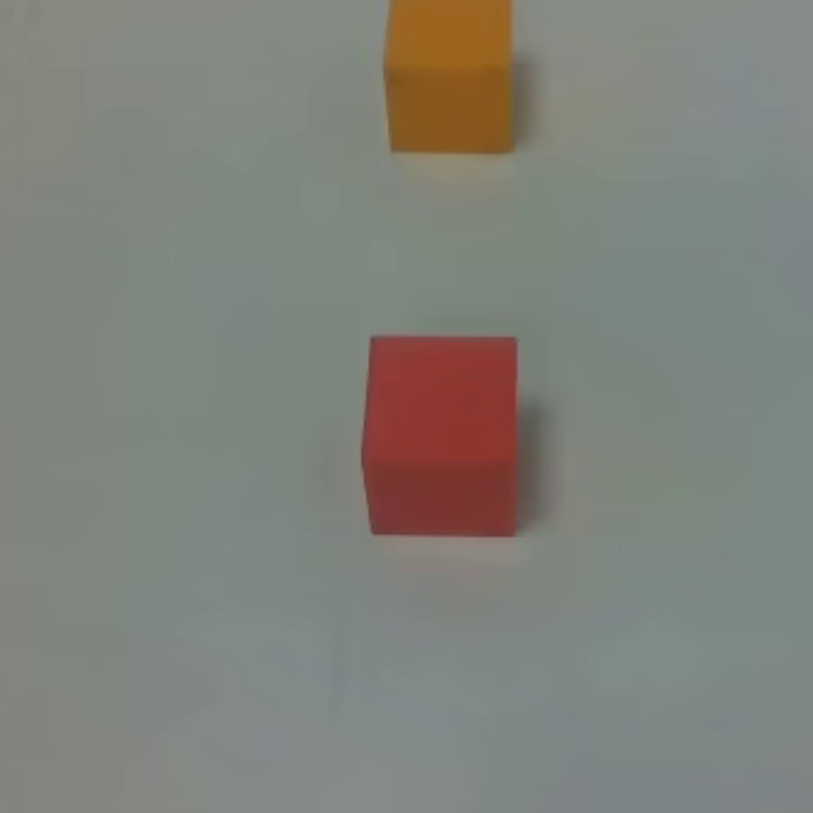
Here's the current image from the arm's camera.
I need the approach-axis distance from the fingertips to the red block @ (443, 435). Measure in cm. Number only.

25.5

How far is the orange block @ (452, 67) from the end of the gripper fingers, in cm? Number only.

38.0

